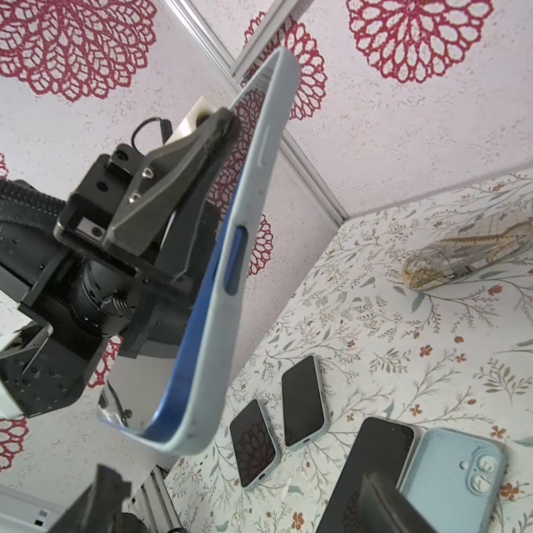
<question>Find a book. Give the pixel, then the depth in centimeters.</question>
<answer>Not in the image</answer>
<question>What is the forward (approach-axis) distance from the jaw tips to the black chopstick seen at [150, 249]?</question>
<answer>Not in view</answer>
